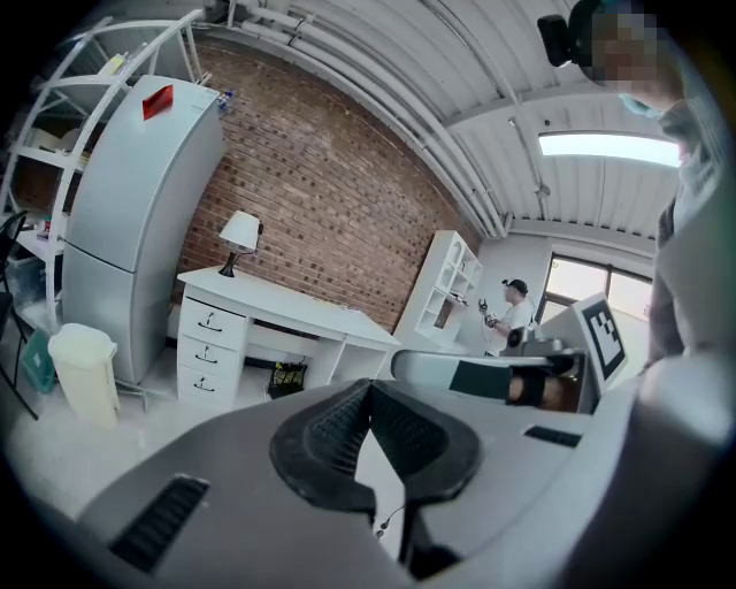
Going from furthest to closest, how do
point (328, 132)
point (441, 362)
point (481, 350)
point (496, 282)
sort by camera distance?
point (496, 282)
point (481, 350)
point (328, 132)
point (441, 362)

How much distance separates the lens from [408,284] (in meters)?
2.02

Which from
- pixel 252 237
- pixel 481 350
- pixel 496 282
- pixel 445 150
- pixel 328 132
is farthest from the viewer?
pixel 496 282

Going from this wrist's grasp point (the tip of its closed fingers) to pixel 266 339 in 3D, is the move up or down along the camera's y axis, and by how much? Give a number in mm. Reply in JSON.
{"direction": "down", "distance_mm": 297}

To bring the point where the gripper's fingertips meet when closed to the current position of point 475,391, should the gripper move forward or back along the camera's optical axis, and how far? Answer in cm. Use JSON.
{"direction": "back", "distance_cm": 2.2}

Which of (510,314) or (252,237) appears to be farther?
(510,314)

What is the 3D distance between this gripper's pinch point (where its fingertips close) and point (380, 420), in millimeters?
30

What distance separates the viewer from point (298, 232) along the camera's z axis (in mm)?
1272

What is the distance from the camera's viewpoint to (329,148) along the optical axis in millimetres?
1192

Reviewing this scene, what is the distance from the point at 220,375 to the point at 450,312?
2796mm

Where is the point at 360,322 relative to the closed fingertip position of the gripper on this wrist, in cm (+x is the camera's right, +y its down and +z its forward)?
(-6.1, 16.2, 112.9)

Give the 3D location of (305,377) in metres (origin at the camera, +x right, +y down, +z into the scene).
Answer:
(-0.528, 0.721, 1.341)

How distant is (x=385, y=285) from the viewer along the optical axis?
184.7 cm

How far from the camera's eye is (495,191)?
197.9 centimetres

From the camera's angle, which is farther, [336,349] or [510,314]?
[510,314]

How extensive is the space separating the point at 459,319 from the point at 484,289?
67.2cm

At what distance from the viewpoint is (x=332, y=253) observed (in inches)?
57.57

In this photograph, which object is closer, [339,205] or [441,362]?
[441,362]

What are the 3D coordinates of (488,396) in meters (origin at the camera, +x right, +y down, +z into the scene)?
(0.073, 0.063, 0.084)

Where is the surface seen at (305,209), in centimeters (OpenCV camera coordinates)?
(-49.2, -65.5, 125.1)

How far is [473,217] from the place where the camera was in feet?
7.76

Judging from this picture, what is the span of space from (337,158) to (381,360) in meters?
1.64

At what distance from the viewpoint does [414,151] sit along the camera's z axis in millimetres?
1600

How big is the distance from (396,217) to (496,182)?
162.8cm

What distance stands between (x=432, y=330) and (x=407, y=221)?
1.40 meters

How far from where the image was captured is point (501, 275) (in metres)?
2.33

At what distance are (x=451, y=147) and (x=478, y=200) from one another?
3.011 feet
